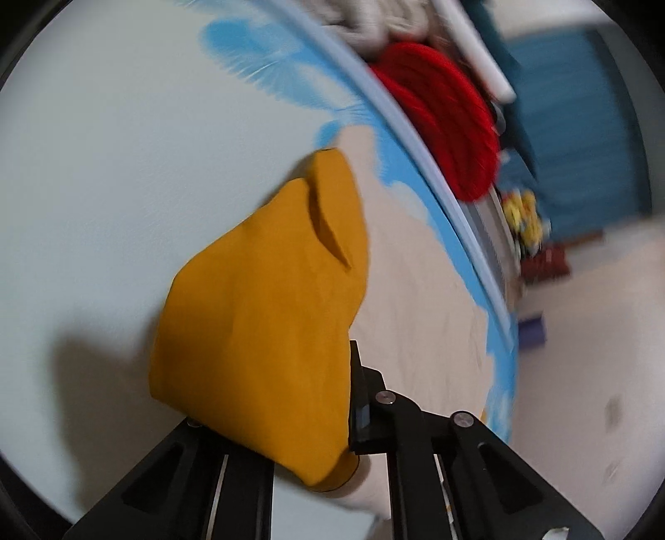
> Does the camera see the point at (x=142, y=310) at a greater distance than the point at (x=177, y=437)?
yep
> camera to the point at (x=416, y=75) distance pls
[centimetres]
Depth: 50.4 cm.
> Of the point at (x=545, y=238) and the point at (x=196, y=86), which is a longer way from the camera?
the point at (x=545, y=238)
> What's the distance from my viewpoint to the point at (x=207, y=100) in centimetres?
The camera is 15.3 cm from the point at (x=207, y=100).
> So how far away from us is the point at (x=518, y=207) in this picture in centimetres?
119.4 cm or so.
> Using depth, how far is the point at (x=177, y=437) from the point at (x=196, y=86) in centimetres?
Best guess: 24.0 cm.
